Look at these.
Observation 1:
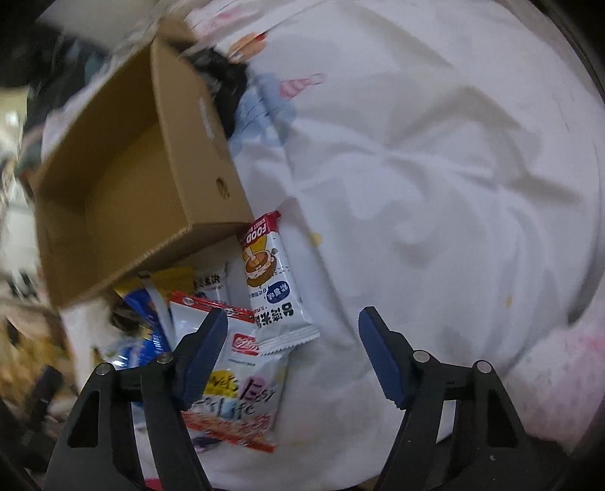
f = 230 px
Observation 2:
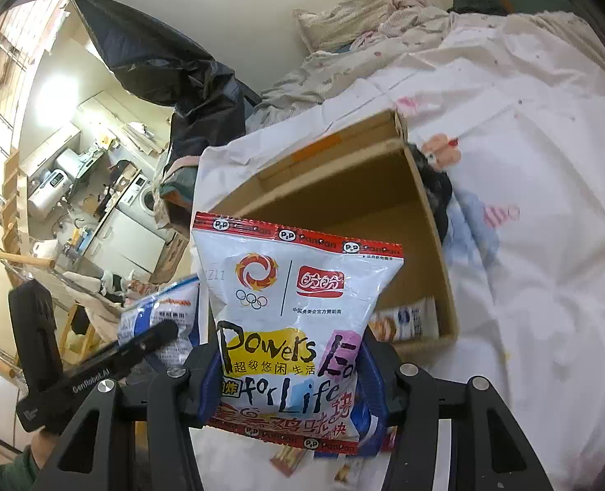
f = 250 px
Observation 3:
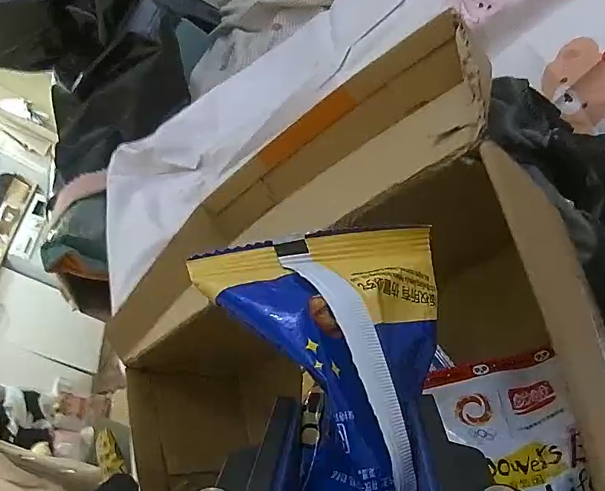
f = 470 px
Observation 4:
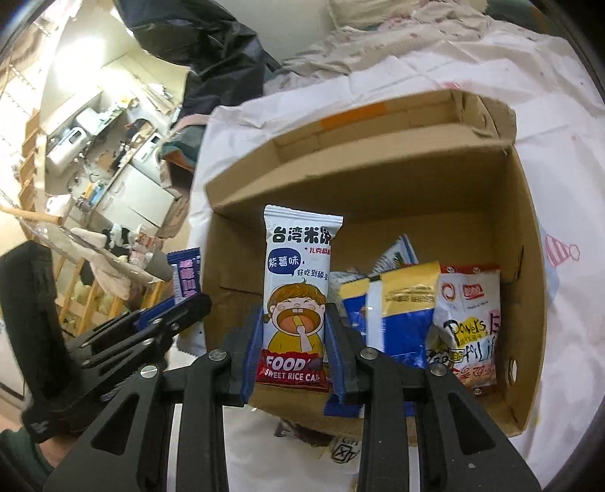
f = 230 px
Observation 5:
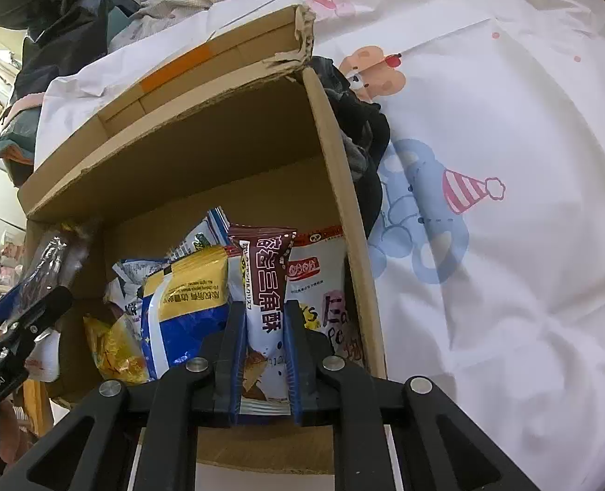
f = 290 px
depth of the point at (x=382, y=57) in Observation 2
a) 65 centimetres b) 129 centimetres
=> a)
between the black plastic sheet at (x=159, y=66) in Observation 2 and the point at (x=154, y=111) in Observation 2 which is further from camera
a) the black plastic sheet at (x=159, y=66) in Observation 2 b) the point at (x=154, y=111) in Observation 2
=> b)
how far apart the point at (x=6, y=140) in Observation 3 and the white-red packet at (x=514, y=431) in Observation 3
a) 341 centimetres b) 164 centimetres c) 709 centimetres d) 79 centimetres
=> a)
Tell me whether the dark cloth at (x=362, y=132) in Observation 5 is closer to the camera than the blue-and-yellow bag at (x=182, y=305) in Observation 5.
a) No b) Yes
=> a)
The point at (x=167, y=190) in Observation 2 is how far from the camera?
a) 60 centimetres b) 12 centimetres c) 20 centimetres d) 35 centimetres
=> a)
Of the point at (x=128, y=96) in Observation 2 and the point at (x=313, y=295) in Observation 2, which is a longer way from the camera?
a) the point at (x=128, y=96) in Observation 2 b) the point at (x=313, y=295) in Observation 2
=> a)
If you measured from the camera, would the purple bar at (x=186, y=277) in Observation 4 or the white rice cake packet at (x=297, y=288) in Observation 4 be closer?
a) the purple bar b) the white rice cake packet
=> b)
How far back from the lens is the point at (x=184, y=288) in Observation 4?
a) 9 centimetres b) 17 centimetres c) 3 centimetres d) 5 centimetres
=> b)
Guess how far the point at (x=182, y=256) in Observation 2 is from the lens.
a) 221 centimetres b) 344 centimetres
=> a)
